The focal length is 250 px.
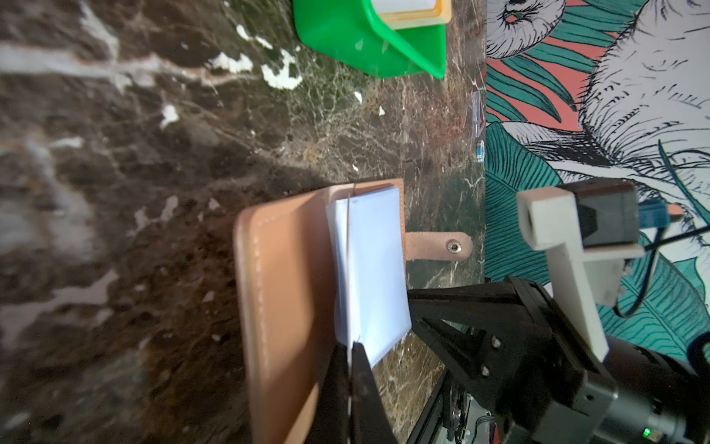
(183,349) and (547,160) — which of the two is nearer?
(183,349)

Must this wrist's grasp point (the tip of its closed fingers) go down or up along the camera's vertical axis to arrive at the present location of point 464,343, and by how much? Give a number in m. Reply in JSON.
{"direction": "down", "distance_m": 0.038}

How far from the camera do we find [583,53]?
19.61 inches

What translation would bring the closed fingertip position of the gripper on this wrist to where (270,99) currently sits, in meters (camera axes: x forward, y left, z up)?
(0.006, 0.030, 0.094)

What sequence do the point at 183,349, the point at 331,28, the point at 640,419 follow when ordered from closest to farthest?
the point at 183,349, the point at 331,28, the point at 640,419

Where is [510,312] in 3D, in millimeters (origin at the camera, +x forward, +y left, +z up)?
(156, -102, -58)

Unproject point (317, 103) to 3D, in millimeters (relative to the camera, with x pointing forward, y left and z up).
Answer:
(121, 14, 50)

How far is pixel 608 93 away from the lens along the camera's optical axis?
0.480 metres

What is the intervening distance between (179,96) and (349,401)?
95 mm

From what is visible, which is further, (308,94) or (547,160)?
(547,160)

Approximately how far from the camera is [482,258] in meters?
0.526

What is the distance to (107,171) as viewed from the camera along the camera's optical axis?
0.062 meters

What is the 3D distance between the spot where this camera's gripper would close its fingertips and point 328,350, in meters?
0.007

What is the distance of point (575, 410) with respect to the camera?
12.4cm

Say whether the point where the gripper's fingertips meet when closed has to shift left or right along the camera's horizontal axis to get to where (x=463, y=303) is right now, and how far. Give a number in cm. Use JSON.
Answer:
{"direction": "right", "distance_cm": 7.9}

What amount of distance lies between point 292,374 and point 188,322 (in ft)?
0.117

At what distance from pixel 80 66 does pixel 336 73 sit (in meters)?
0.100

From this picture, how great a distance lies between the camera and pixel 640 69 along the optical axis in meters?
0.454

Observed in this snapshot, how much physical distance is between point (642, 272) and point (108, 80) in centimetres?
75.4

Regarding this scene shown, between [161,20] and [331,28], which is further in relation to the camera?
[331,28]

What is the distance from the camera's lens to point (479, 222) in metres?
0.488

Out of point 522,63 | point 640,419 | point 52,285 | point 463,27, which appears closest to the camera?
point 52,285

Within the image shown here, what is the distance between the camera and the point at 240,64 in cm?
8.9

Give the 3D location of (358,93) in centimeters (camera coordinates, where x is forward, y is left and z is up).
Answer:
(14.9, -0.7, 6.7)

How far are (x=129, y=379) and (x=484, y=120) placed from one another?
1.951 ft

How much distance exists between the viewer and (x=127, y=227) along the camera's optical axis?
65mm

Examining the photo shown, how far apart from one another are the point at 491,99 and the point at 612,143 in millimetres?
242
